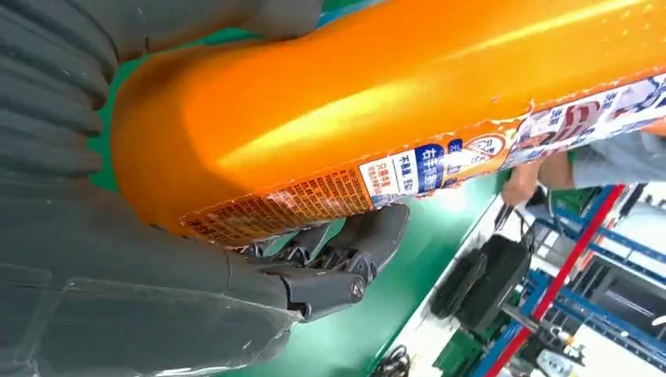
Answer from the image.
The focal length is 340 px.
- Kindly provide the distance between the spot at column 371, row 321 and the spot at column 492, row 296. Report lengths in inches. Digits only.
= 15.9
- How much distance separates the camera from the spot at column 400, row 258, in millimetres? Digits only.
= 599
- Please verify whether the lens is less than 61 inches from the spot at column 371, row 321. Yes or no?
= yes
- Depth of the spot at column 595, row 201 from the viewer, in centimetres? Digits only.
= 240.1
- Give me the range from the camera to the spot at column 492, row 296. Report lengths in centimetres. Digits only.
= 86.2
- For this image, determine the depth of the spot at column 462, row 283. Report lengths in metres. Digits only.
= 0.798
